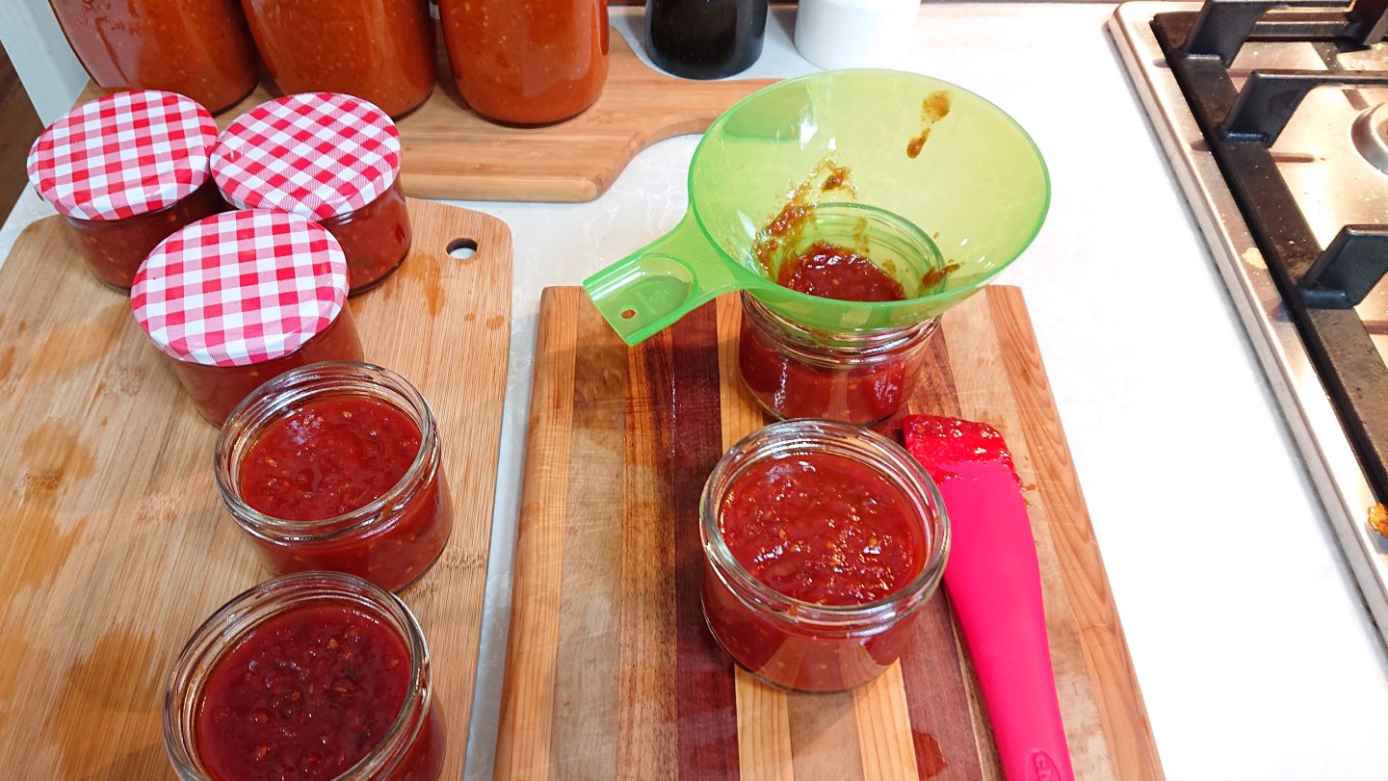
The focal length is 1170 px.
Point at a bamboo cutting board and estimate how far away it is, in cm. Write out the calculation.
Position in the image: (542, 150)
Edges: (80, 99), (769, 81)
Apparent span = sqrt((769 - 80)**2 + (99 - 81)**2) = 689 px
Physical span ~ 32.6 cm
Depth = focal length * physical span / apparent span = 1170 * 32.6 / 689 = 55.4 cm
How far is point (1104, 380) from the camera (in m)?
0.47
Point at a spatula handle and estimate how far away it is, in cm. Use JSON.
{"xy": [1014, 665], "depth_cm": 36.7}
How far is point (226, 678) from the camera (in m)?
0.35
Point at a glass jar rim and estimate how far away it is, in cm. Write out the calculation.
Position in the image: (240, 630)
Edges: (172, 766), (413, 614)
Apparent span = sqrt((413 - 172)**2 + (766 - 614)**2) = 285 px
Physical span ~ 8.3 cm
Depth = focal length * physical span / apparent span = 1170 * 8.3 / 285 = 34.1 cm
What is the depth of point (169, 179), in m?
0.46
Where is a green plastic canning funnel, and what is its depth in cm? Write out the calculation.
Position in the image: (877, 213)
Edges: (586, 282), (1038, 153)
Apparent span = sqrt((1038 - 586)**2 + (282 - 153)**2) = 470 px
Physical span ~ 18.1 cm
Depth = focal length * physical span / apparent span = 1170 * 18.1 / 470 = 45.1 cm
